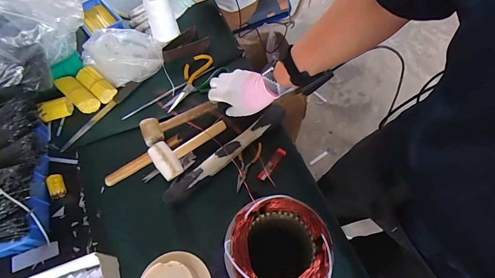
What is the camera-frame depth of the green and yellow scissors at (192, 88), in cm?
74.9
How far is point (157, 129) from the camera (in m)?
0.664
